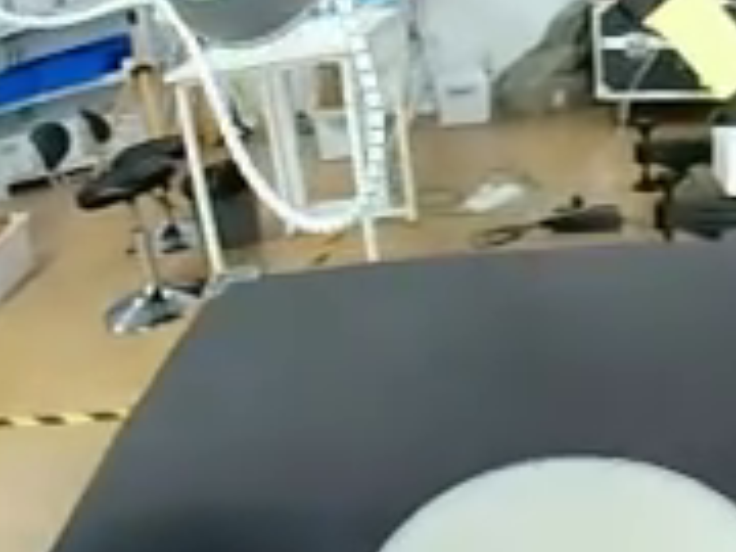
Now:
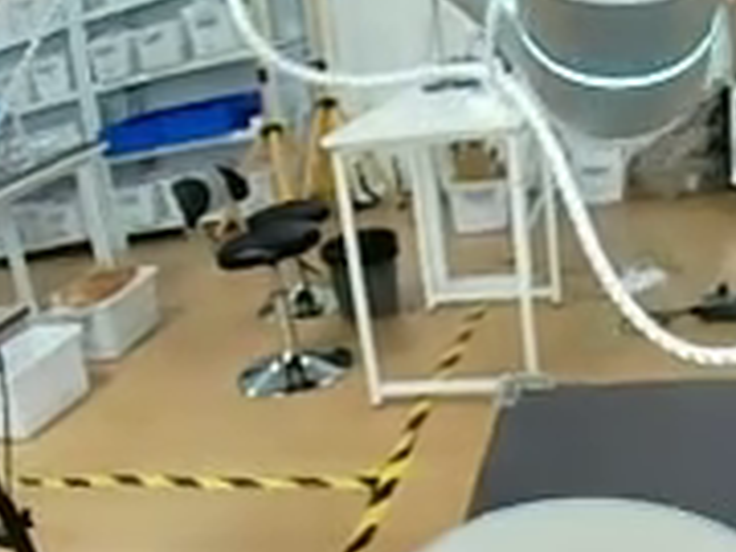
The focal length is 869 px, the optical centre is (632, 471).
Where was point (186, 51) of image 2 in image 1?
out of view
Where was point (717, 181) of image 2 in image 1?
[583, 97]
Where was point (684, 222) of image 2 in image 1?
[548, 139]
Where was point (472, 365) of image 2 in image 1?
hidden
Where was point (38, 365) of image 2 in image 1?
out of view
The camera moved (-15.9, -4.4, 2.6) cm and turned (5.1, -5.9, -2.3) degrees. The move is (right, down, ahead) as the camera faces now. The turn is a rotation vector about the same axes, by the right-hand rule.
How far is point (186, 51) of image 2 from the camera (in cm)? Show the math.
Same point in image 1: out of view, so can't triangulate
Estimated depth ~ 317.6 cm
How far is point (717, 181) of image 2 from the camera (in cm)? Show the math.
Same point in image 1: (583, 97)
Lens distortion: too large to triangulate
Estimated depth ~ 367.8 cm
